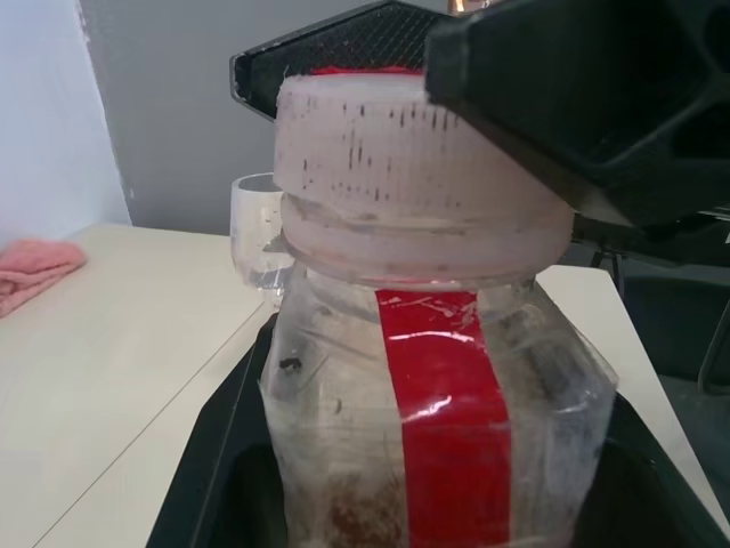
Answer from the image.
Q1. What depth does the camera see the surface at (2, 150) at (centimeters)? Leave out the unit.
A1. 59.3

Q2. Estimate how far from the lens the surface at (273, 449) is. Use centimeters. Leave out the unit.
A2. 5.8

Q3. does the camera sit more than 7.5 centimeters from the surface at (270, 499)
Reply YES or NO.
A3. NO.

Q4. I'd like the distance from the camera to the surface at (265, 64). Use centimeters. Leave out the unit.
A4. 6.8

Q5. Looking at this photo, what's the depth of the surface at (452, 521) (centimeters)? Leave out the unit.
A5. 5.7

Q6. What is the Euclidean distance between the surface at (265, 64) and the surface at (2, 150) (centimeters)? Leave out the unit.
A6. 71.8

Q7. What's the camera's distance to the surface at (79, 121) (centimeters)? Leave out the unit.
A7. 69.9

